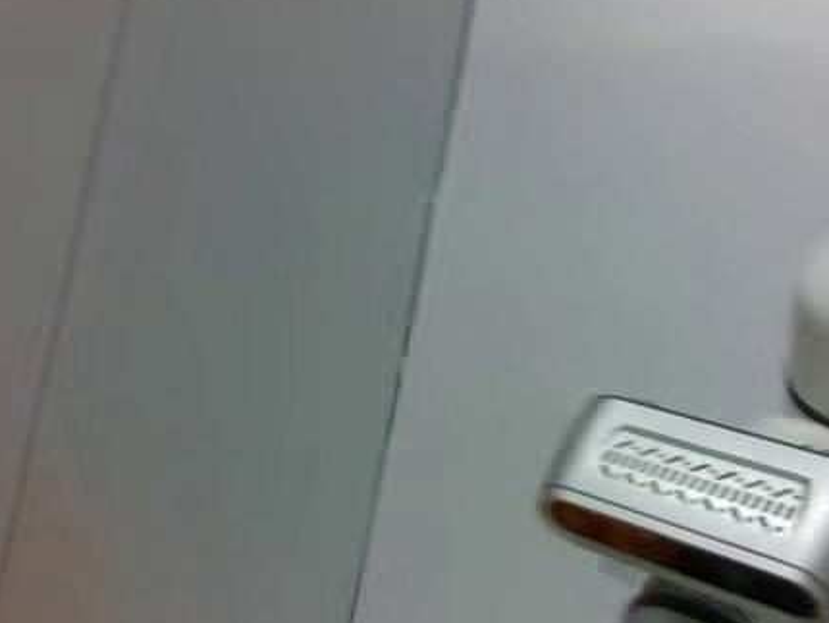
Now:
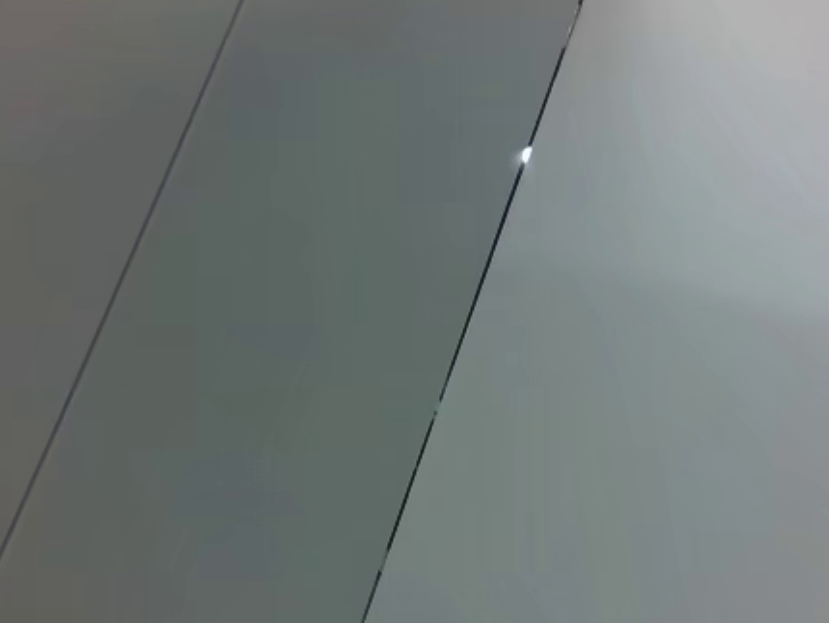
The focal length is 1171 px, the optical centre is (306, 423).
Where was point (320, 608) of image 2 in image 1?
[346, 417]
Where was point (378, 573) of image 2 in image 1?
[397, 377]
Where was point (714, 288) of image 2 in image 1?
[687, 44]
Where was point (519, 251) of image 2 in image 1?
[492, 39]
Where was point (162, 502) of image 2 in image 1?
[178, 339]
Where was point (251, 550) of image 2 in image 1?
[270, 372]
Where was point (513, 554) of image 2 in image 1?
[522, 339]
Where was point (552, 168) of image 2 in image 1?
out of view
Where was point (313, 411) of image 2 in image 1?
[308, 232]
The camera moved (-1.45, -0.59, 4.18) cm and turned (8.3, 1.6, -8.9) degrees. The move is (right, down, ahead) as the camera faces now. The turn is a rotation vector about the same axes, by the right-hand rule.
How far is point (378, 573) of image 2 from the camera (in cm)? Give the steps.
In image 1: (397, 377)
Lens distortion: small
Corrected for the turn = (397, 377) rotated by (-8.3, -1.6, 8.9) degrees = (357, 559)
Parallax in x = 357 - 378 = -21 px
Pixels from centre = 357 - 306 = 51 px
Depth = (focal length * move right - pixels from centre * move ahead) / parallax = (1171 * (-1.45) - 51 * 4.18) / (-21) = (-1697.95 - 213.18) / (-21) = -1911.13 / (-21) = 91.0 cm
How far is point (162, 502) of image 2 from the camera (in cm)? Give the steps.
In image 1: (178, 339)
Lens distortion: small
Corrected for the turn = (178, 339) rotated by (-8.3, -1.6, 8.9) degrees = (146, 487)
Parallax in x = 146 - 162 = -16 px
Pixels from centre = 146 - 306 = -160 px
Depth = (focal length * move right - pixels from centre * move ahead) / parallax = (1171 * (-1.45) - (-160) * 4.18) / (-16) = (-1697.95 - (-668.8)) / (-16) = -1029.15 / (-16) = 64.3 cm
